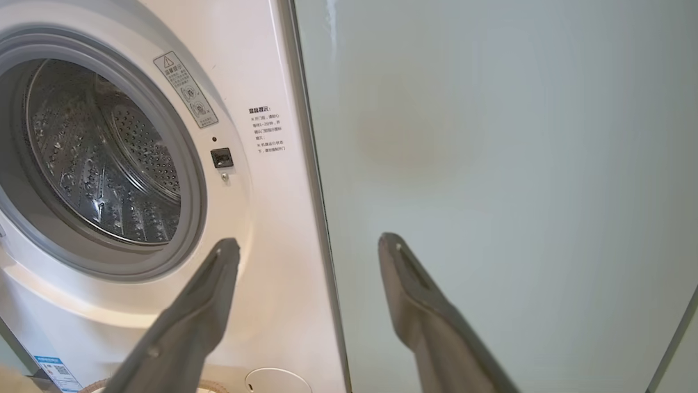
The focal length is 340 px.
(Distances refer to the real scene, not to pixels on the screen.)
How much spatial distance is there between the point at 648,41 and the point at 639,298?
11.35 inches

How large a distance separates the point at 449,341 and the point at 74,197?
0.617 metres

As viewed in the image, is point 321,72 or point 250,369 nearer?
point 321,72

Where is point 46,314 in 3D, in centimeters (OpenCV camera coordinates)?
(-48.7, 19.1, 48.6)

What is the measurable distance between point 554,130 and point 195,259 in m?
0.431

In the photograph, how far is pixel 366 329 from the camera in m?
0.454

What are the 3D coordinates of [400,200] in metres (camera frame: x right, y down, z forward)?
(0.052, 0.005, 0.365)

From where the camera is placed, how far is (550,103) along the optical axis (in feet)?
1.054

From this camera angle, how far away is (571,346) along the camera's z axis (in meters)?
0.457

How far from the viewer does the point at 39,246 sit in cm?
44.5

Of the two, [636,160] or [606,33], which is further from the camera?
[636,160]

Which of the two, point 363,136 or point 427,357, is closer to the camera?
point 427,357

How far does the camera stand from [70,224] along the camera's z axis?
470 millimetres

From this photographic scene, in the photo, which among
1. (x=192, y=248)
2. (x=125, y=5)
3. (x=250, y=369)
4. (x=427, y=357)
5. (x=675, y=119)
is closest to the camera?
(x=427, y=357)

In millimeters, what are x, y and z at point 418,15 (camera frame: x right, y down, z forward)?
(56, -149, 289)

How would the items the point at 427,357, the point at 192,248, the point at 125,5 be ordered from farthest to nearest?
the point at 192,248 > the point at 125,5 > the point at 427,357

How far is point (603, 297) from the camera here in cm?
42.0

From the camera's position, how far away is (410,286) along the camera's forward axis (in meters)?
0.085

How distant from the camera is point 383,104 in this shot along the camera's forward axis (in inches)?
12.64

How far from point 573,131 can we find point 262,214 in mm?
316

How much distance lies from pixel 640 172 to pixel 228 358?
55.8cm

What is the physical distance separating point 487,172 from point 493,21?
135 mm

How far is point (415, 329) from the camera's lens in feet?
0.265
